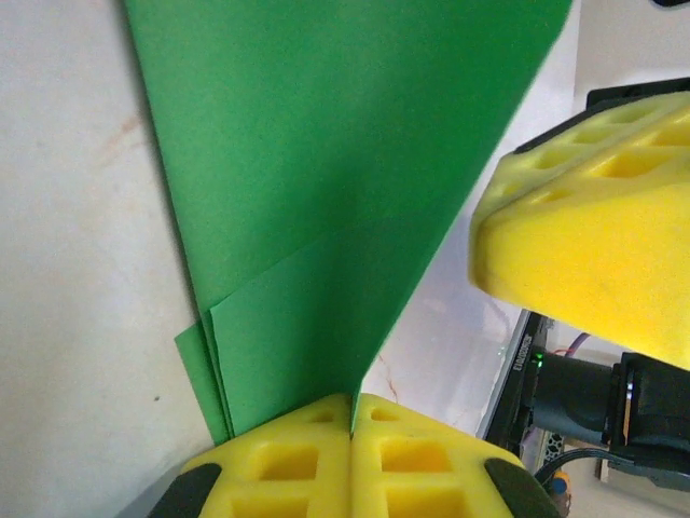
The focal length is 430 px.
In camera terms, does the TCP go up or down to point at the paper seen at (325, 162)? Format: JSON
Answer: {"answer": "up"}
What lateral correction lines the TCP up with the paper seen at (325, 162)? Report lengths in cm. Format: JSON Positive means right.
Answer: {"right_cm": -0.5}
